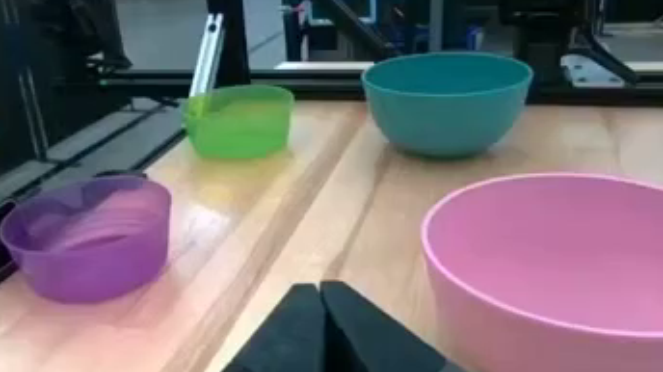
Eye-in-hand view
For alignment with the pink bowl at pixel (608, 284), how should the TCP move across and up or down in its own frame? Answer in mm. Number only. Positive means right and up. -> (184, -107)
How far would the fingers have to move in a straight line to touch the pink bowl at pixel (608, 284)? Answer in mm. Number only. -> 297
